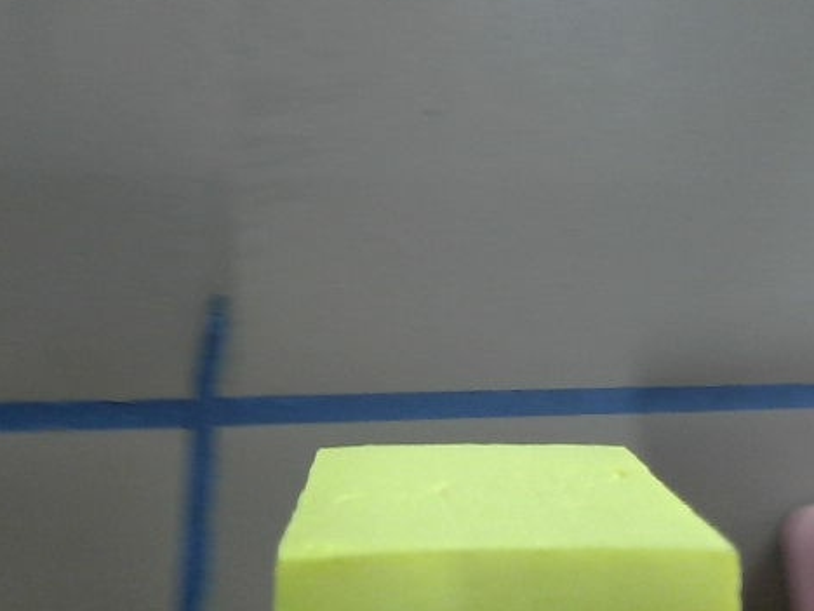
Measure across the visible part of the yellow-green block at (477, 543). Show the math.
True span ~ 5.9 cm
Edge pixels: (280, 543), (729, 543)
Span in pixels = 729 - 280 = 449 px
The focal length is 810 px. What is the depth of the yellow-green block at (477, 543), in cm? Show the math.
Depth = focal length * true span / span in pixels = 810 * 5.9 / 449 = 10.6 cm
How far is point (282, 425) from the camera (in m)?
0.264
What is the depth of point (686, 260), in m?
0.303
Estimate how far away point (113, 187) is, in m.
0.265
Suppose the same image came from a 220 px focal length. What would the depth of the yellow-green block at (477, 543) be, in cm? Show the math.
Depth = focal length * true span / span in pixels = 220 * 5.9 / 449 = 2.9 cm
